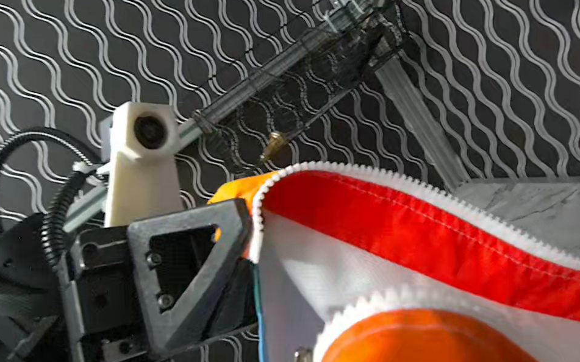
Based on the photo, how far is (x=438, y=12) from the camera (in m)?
0.646

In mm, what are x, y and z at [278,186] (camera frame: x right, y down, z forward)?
(-4, 2, 186)

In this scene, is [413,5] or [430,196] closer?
[430,196]

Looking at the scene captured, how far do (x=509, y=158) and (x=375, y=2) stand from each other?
347 mm

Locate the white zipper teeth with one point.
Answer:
[371, 303]

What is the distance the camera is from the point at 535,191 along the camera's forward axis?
595 mm

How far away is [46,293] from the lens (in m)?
0.265

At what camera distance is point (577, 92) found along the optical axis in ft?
1.700

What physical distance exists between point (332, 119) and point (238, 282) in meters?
0.622

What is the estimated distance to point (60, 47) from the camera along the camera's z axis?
0.671 metres

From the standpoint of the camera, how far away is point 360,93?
2.668 ft

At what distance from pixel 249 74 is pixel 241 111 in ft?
0.214

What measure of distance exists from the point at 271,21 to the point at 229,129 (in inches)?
8.26

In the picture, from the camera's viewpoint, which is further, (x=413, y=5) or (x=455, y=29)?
(x=413, y=5)

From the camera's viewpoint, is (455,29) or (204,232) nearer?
(204,232)

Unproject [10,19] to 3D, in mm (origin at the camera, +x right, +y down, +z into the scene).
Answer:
(-419, -231, 653)

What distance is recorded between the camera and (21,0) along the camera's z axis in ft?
2.156

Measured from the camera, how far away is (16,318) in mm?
260
